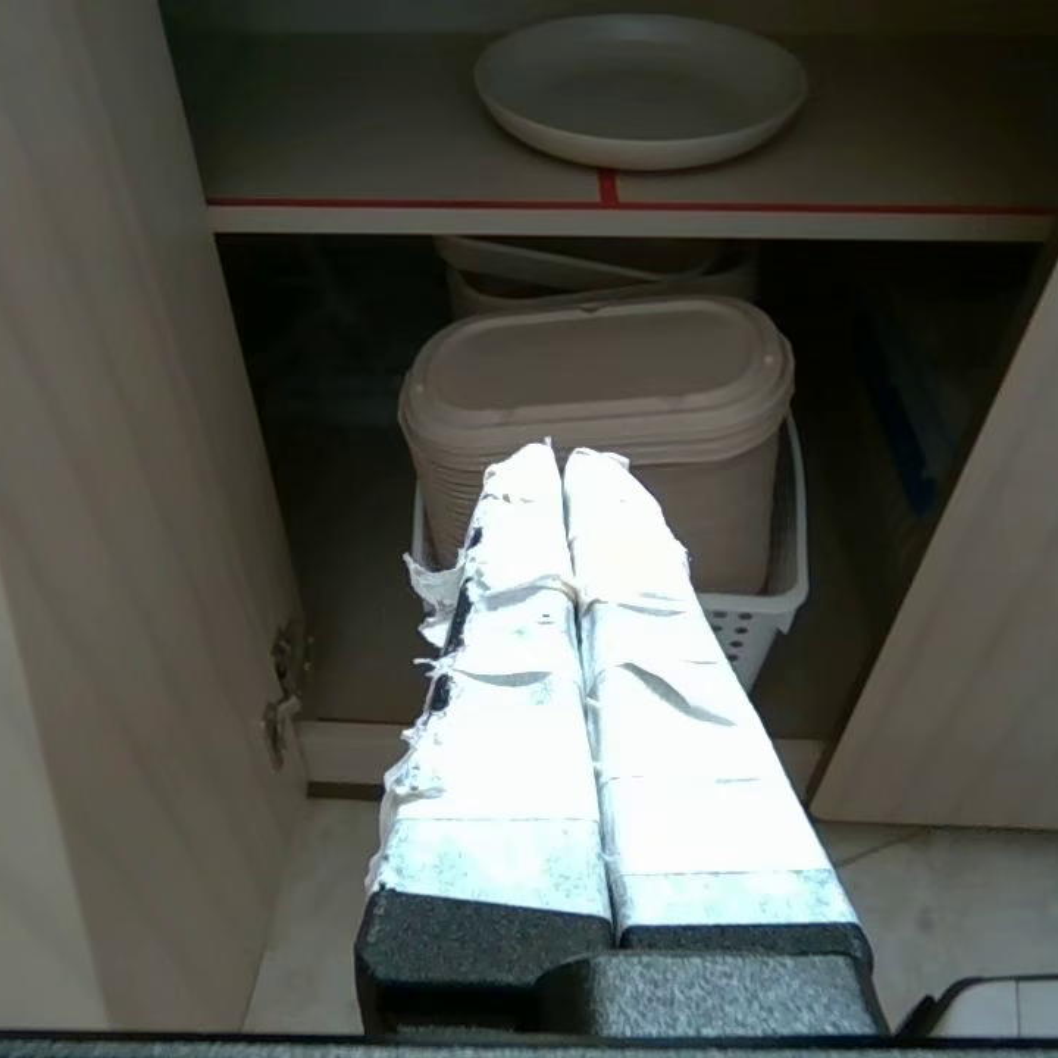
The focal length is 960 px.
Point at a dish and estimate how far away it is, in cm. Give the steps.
Position in the image: (639, 88)
Endpoints: (476, 92), (808, 92)
Apparent size = 808 − 476 = 332 px
True size ≈ 19.9 cm
Depth = focal length × true size ÷ apparent size = 960 × 19.9 ÷ 332 = 57.5 cm
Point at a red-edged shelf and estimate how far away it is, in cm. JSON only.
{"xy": [360, 140], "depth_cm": 58.5}
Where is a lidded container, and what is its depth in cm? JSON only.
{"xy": [597, 397], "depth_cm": 56.4}
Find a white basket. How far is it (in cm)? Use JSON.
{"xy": [766, 601], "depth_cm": 60.9}
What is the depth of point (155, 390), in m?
0.461
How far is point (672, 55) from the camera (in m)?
0.641
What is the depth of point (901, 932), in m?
0.728
